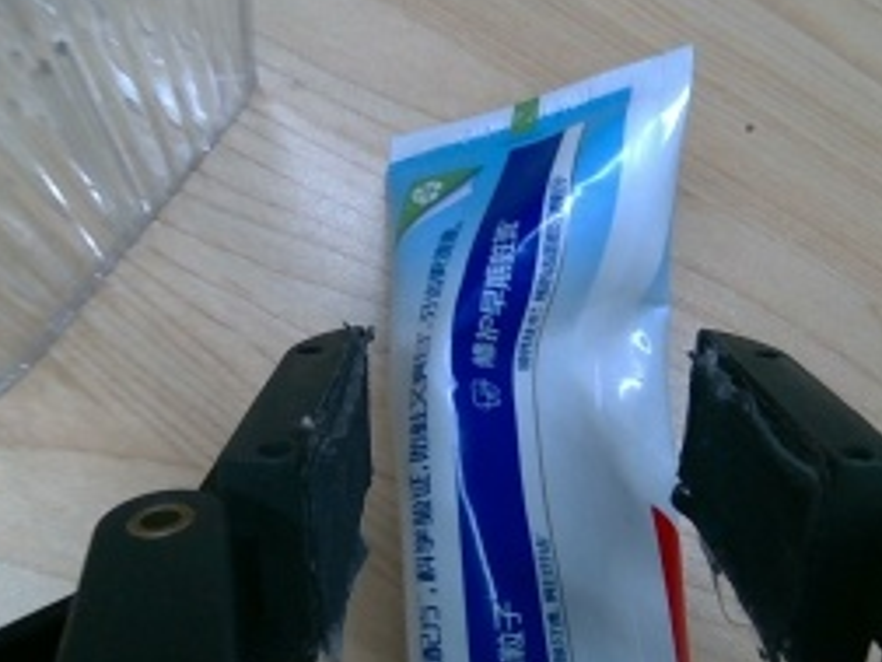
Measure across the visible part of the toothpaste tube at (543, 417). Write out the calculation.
Physical size ~ 4.4 cm
Opposite edges: (392, 419), (665, 416)
Apparent size = sqrt((665 - 392)**2 + (419 - 416)**2) = 273 px
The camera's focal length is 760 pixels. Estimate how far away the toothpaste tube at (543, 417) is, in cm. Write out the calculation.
Depth = focal length * physical size / apparent size = 760 * 4.4 / 273 = 12.2 cm
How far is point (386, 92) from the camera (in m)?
0.151
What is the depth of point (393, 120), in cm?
15.0
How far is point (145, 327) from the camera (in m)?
0.132
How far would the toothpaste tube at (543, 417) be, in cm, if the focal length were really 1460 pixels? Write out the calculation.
Depth = focal length * physical size / apparent size = 1460 * 4.4 / 273 = 23.5 cm
